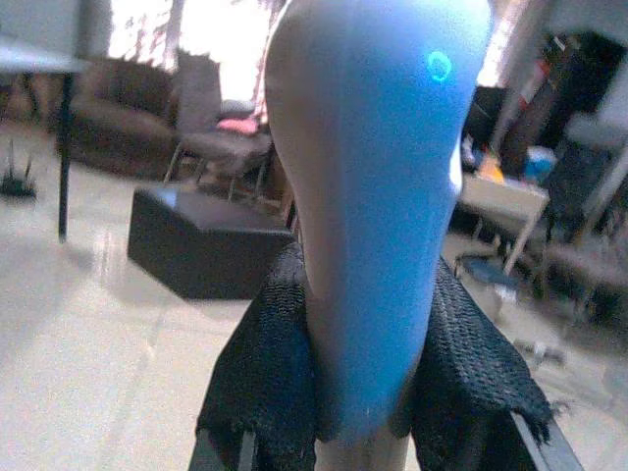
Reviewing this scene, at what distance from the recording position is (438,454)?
0.201ft

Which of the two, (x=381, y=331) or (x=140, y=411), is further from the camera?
(x=140, y=411)

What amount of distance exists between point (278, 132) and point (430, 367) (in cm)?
4.3

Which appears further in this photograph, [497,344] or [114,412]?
[114,412]

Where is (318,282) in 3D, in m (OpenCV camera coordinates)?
(0.000, 0.007, 0.060)

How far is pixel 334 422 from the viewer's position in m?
0.067

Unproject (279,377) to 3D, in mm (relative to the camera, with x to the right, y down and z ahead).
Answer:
(-5, 20, 57)

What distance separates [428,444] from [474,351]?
0.64 inches

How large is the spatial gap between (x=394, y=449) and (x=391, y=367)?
0.069 feet

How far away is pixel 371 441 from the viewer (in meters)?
0.068

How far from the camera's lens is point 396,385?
6.3cm

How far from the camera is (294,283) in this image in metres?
0.068

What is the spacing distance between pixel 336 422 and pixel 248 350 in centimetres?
2.1

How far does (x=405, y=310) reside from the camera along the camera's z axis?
58 millimetres

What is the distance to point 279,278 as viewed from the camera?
0.069 metres

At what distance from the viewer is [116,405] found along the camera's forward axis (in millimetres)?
900

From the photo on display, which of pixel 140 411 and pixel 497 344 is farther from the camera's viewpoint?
pixel 140 411
